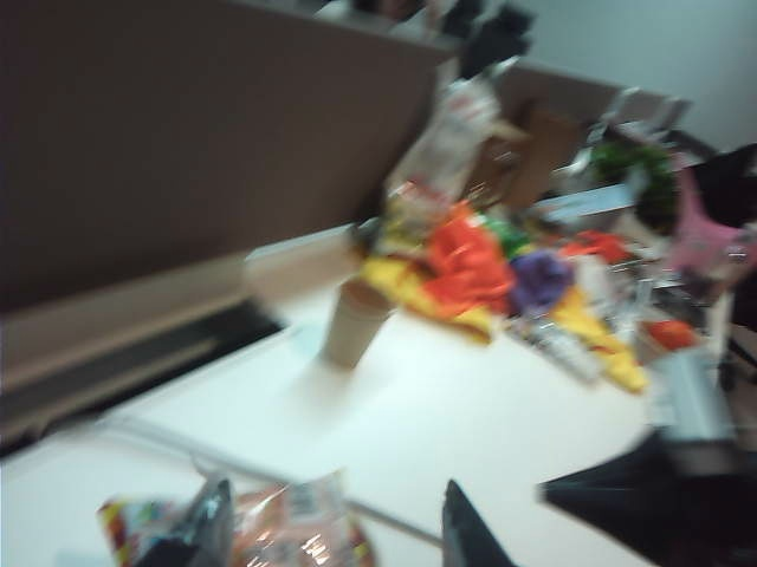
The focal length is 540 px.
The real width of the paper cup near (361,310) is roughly 2.2 inches.
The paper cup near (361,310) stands 3.9 inches high.
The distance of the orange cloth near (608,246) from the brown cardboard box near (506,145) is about 15.6 inches.
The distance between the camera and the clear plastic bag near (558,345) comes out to 35.3 inches.
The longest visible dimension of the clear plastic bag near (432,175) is 14.1 inches.
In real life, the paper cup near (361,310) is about 4.2 inches long.
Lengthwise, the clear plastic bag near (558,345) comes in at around 6.1 inches.
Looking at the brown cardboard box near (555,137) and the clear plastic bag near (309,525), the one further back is the brown cardboard box.
